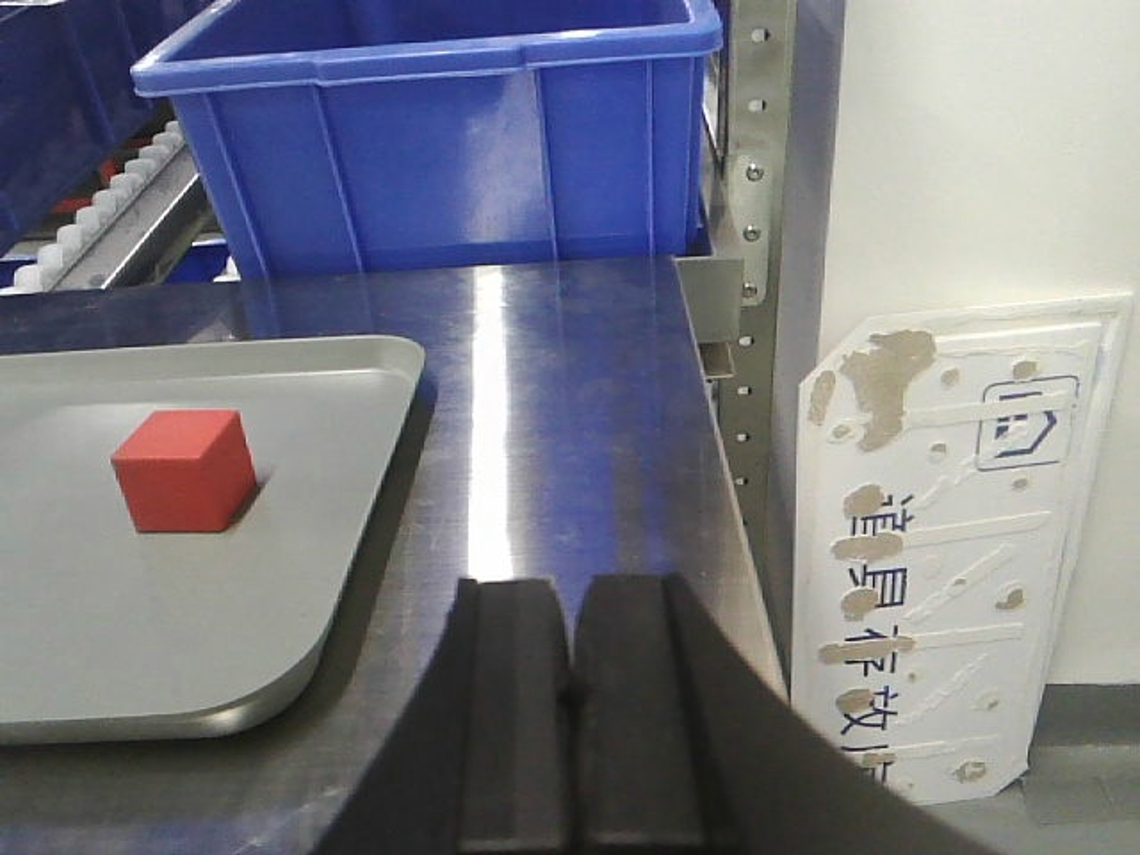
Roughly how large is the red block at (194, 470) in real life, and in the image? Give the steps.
Physical size ≈ 5.3 cm
Endpoints: (116, 470), (253, 470)
Apparent size = 253 - 116 = 137 px
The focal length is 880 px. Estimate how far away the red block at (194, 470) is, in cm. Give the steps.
Depth = focal length * physical size / apparent size = 880 * 5.3 / 137 = 34.0 cm
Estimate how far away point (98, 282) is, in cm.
67.0
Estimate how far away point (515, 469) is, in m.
0.377
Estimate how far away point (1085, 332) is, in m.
0.855
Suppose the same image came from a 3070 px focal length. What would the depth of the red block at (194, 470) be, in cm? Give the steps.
Depth = focal length * physical size / apparent size = 3070 * 5.3 / 137 = 118.8 cm
